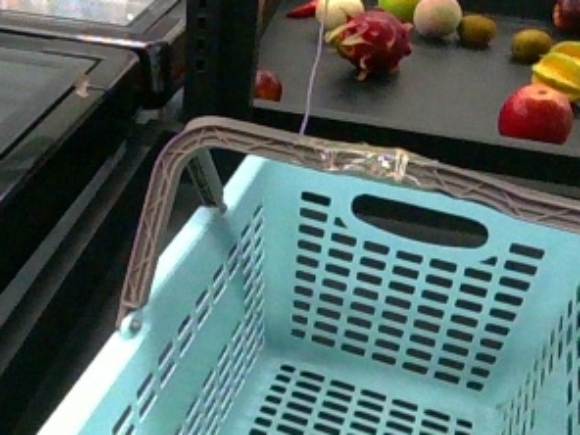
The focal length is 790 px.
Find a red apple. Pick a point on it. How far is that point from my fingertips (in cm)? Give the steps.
Where the fingertips would meet: at (284, 368), depth: about 10.2 cm
Red apple: at (539, 112), depth: about 107.8 cm
Forward = object depth - fingertip depth = 107.8 - 10.2 = 97.6 cm
Right of the fingertips: about 45.2 cm
Down from the fingertips: about -17.5 cm
Total distance = sqrt(forward^2 + right^2 + down^2) = sqrt(97.6^2 + 45.2^2 + (-17.5)^2) = 109.0 cm
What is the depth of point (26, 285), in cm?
67.4
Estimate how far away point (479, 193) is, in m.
0.39
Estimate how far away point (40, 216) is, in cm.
71.6
